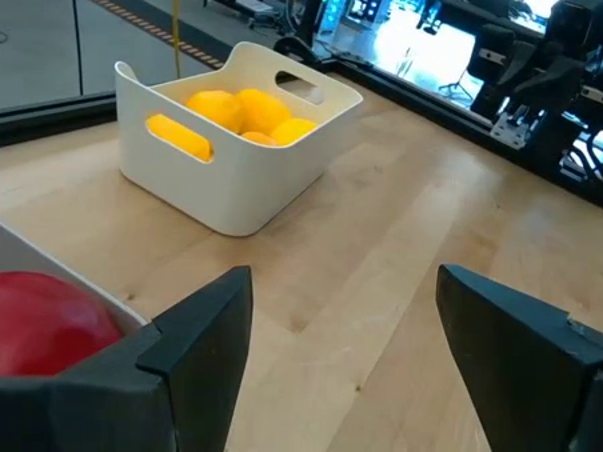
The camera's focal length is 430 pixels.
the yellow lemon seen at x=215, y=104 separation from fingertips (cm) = 30.1
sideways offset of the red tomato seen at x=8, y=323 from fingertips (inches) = 3.2 left
